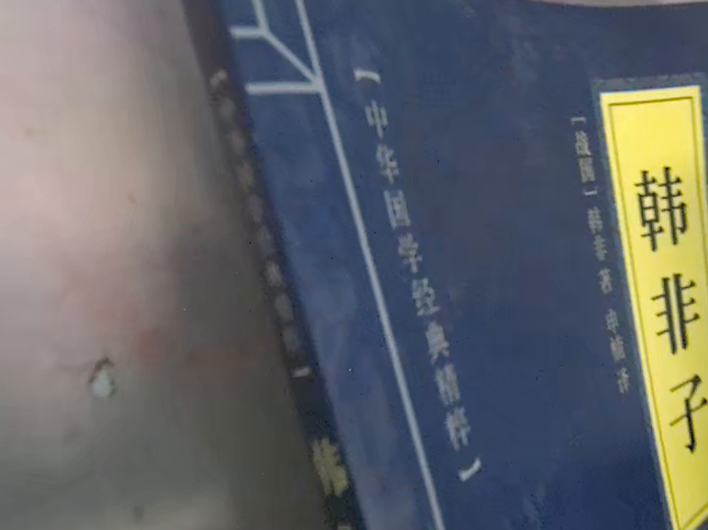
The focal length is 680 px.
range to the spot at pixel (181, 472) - 94 millimetres
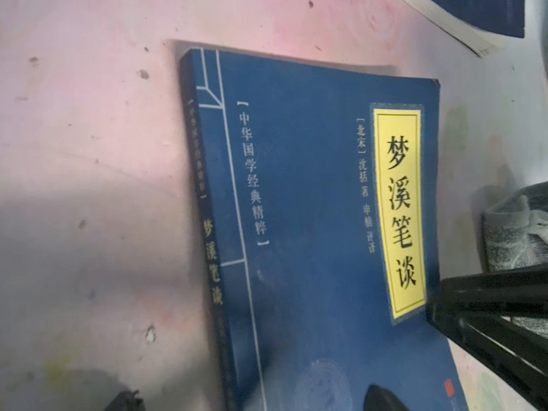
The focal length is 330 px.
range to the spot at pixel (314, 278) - 128 millimetres
